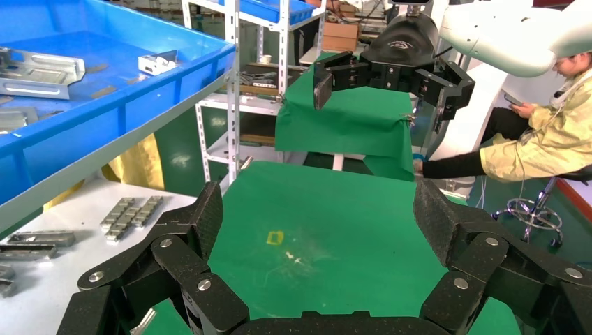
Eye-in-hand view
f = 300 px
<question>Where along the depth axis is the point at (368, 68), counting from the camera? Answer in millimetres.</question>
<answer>319 mm</answer>
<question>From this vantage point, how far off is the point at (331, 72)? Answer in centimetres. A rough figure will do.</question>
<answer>31 cm</answer>
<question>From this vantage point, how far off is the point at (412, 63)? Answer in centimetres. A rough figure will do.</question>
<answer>31 cm</answer>
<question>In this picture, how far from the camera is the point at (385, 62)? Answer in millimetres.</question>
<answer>310 mm</answer>
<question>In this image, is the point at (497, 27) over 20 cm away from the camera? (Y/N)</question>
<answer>Y</answer>
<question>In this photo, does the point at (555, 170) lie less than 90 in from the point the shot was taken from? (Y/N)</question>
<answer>Y</answer>
